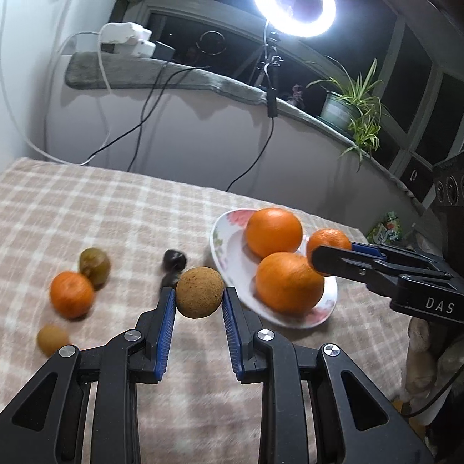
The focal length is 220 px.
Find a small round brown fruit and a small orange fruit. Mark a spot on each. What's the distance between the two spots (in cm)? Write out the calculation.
Small round brown fruit: pixel (200, 286), depth ≈ 11.3 cm
Small orange fruit: pixel (273, 229), depth ≈ 24.2 cm
Offset in the image plane ≈ 9.1 cm
Depth offset = 24.2 - 11.3 = 12.9 cm
Straight-line distance = √(offset in the image plane² + depth offset²) = √(9.1² + 12.9²) = 15.8 cm
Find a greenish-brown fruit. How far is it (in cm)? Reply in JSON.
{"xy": [93, 261], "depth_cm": 17.5}
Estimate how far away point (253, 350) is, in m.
0.075
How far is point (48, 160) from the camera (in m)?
0.428
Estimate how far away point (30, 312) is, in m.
0.140
